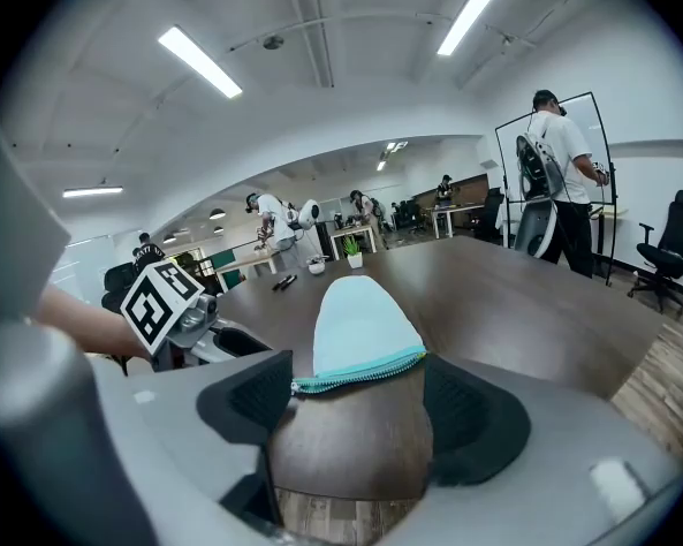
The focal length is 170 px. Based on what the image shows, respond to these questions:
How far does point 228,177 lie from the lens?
265.1 centimetres

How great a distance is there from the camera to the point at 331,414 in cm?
15.2

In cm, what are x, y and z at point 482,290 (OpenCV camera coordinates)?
(27.0, 3.6, 27.5)

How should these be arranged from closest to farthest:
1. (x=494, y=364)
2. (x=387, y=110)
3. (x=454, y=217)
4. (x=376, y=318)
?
1. (x=494, y=364)
2. (x=376, y=318)
3. (x=387, y=110)
4. (x=454, y=217)

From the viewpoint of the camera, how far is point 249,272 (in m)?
3.21

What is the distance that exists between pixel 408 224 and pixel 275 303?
5.44 m

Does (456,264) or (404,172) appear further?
(404,172)

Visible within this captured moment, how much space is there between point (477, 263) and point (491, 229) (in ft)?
9.67

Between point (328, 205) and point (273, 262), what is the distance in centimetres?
341.3

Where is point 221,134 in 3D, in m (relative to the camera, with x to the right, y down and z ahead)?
(-2.258, -2.517, 2.347)

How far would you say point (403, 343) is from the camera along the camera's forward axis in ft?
0.65

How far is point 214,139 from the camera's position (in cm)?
238.3

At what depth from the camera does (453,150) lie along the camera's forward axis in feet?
10.41

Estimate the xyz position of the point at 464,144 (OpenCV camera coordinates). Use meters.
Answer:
(2.646, -2.824, 2.716)

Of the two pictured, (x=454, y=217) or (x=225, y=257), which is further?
(x=454, y=217)

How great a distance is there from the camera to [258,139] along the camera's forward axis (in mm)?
2421

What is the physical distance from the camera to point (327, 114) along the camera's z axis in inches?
88.48

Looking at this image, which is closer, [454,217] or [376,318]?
[376,318]

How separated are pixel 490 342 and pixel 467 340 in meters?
0.03

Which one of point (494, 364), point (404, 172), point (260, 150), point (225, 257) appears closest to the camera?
point (494, 364)

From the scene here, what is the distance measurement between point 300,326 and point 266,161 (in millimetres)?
3203

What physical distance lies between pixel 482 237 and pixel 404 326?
353.6cm

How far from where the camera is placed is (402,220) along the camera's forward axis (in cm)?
512.2
